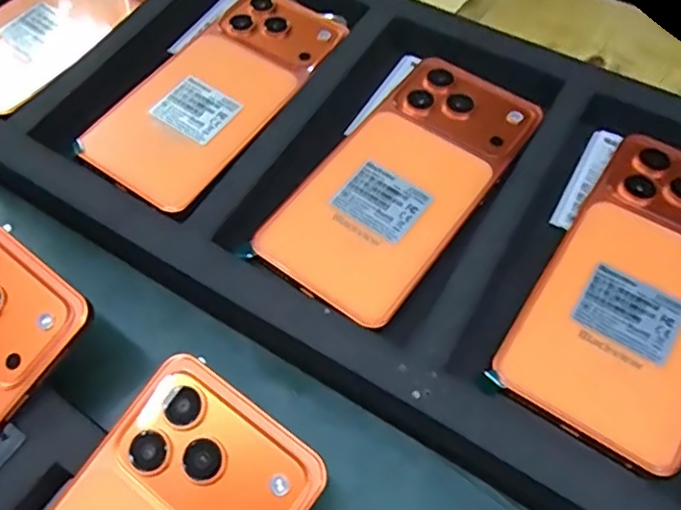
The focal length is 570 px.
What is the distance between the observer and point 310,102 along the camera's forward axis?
0.301 metres

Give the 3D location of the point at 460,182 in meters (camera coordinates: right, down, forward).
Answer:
(0.058, -0.035, 0.295)

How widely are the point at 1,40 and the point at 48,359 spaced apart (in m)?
0.232

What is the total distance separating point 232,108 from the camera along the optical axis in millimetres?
315

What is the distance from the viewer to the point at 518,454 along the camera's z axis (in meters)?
0.219

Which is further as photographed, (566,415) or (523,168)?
(523,168)

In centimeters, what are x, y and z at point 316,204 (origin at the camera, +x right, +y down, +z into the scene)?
(-1.3, -2.4, 28.4)

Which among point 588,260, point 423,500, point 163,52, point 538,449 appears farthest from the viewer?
point 163,52

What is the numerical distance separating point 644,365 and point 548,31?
23.2cm

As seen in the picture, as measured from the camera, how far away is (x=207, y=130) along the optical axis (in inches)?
12.05

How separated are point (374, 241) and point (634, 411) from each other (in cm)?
12.6

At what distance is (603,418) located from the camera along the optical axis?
9.38 inches

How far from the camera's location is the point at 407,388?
0.737 ft

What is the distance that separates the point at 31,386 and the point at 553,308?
22.1 cm

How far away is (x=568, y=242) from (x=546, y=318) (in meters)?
0.044

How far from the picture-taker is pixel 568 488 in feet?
0.701

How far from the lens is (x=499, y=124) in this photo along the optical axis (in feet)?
1.038

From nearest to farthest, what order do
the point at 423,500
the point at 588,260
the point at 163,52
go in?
the point at 423,500 < the point at 588,260 < the point at 163,52

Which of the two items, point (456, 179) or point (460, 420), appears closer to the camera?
point (460, 420)

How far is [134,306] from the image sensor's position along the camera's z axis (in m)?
0.289

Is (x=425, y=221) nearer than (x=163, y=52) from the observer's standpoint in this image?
Yes

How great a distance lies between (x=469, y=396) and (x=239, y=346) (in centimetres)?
10.8

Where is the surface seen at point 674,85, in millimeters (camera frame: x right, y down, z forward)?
(196, -100, 371)
